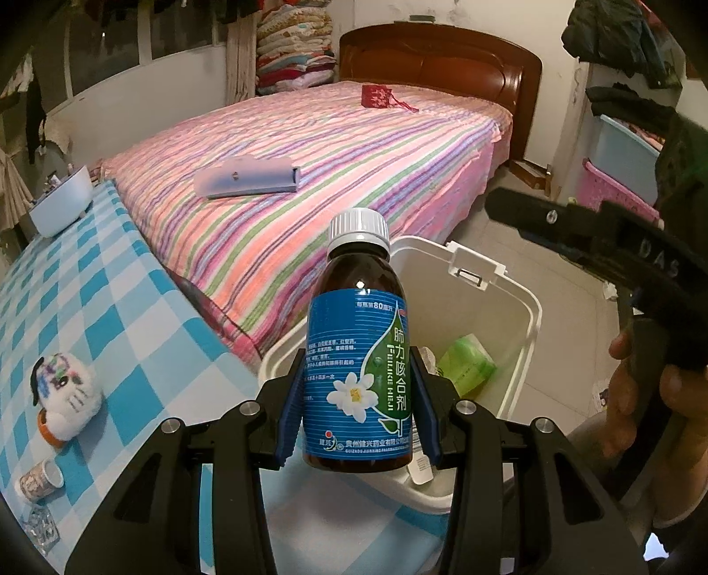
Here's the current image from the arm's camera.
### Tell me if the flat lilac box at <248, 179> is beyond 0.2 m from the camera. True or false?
True

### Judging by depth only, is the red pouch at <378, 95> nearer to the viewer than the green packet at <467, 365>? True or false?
False

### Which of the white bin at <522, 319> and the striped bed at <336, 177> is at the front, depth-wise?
The white bin

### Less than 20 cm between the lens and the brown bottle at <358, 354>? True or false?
True

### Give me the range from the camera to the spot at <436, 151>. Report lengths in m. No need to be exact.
0.56 m

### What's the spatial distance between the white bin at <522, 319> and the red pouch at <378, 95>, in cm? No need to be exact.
97 cm

